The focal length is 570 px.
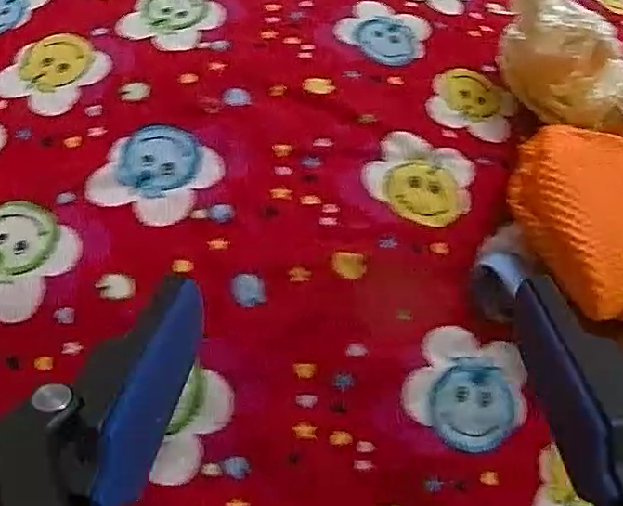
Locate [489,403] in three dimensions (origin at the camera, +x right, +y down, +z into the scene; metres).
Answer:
(0.050, 0.045, 0.156)

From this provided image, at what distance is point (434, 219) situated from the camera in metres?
0.182

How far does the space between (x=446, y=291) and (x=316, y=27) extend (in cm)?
11.8

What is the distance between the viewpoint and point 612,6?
0.922ft

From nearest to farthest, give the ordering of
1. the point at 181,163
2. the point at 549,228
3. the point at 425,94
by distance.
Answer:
the point at 549,228
the point at 181,163
the point at 425,94

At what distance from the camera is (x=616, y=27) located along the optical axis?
270mm

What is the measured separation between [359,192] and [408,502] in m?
0.097

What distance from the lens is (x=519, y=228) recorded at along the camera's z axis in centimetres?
16.9

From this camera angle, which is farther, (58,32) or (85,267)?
(58,32)

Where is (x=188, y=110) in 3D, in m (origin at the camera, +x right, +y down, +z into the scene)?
(-0.042, -0.046, 0.185)

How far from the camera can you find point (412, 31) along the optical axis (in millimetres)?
227

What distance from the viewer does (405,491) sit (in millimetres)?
141

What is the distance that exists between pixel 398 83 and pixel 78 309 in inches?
5.57

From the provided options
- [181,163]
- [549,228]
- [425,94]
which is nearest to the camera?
[549,228]

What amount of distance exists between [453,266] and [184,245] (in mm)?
82

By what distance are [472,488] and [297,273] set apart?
7.8 centimetres

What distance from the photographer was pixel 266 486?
0.447ft

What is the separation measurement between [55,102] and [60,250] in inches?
2.21

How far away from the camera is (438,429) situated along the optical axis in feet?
0.495

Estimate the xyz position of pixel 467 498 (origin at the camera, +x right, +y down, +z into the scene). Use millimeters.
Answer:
(40, 68, 142)

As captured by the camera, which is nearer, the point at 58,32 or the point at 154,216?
the point at 154,216

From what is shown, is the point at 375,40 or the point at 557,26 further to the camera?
the point at 375,40

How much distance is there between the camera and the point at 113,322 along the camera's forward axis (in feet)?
0.478
